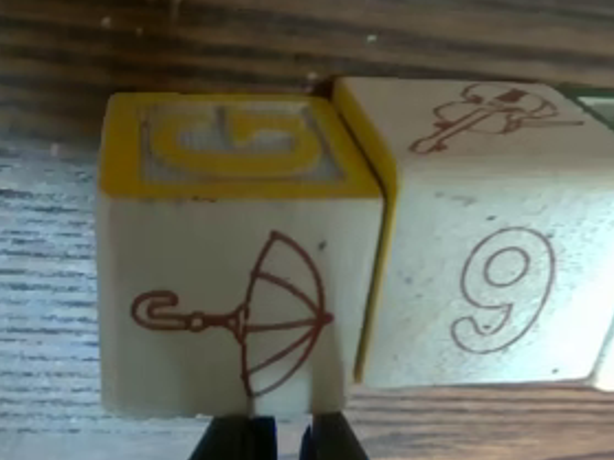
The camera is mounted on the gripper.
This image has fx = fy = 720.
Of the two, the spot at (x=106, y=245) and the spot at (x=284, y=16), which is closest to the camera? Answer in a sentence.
The spot at (x=106, y=245) is in front.
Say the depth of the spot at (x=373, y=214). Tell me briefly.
7.5 cm, roughly.
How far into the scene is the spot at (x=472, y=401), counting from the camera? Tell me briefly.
Roughly 13.7 cm from the viewpoint.
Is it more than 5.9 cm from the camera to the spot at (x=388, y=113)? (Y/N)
Y
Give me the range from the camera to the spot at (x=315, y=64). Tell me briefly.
Maybe 9.6 cm.
